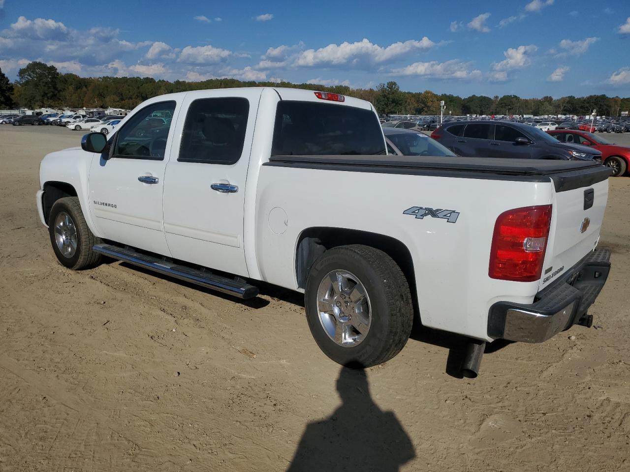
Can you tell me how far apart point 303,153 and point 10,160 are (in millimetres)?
19130

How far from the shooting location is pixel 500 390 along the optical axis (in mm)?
3588

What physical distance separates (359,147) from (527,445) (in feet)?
10.1

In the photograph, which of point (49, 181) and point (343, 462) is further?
point (49, 181)

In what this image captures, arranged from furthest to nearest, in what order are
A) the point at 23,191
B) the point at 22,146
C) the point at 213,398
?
the point at 22,146
the point at 23,191
the point at 213,398

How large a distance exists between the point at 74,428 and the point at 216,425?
0.83m

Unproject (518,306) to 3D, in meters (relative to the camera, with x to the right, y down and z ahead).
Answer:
(1.15, 0.40, 2.97)

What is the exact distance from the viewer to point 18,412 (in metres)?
3.25

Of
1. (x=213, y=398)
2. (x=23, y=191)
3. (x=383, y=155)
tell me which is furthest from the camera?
(x=23, y=191)

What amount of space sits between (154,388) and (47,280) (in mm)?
2969

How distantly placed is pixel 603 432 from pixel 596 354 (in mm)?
1135

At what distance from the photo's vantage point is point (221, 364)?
391 centimetres

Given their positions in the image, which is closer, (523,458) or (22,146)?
(523,458)

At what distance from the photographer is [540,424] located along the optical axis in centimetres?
319

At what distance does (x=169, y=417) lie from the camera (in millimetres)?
3227

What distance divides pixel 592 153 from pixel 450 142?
12.3 feet

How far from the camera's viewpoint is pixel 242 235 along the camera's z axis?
4.18 meters

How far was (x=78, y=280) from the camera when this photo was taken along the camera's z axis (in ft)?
19.1

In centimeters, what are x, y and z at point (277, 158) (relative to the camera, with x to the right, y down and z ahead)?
(-29, -61, 410)

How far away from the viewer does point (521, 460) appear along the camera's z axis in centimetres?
285

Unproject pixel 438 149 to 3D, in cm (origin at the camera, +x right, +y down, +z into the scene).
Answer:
(220, -154, 932)

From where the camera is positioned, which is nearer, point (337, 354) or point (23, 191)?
point (337, 354)

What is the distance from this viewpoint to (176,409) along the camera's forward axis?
3.31 meters
